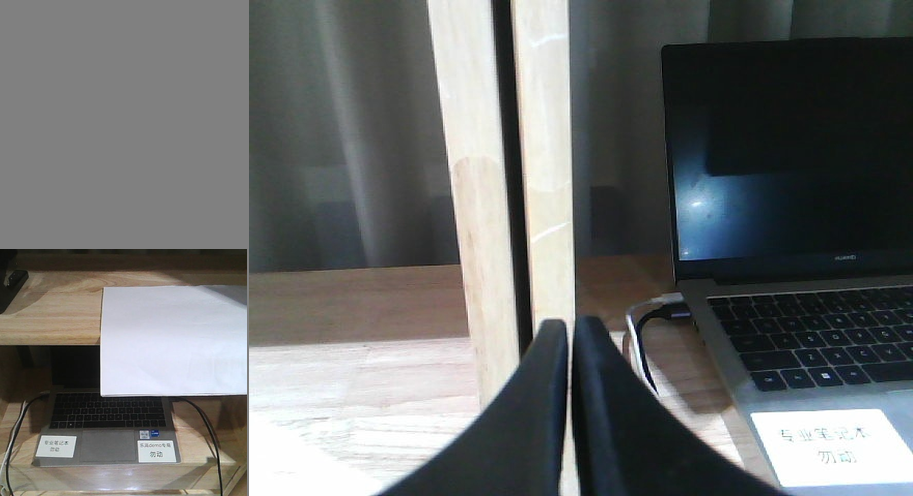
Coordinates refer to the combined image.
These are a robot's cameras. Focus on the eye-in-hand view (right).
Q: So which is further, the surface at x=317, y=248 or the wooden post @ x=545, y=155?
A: The surface at x=317, y=248.
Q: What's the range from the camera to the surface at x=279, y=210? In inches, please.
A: About 22.1 inches.
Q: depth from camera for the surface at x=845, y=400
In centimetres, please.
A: About 31.4 centimetres.
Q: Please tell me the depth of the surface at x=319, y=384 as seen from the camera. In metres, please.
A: About 0.342 metres.
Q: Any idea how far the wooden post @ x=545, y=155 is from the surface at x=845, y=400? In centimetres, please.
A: About 27.1 centimetres.
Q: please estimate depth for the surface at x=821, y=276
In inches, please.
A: About 17.6 inches.
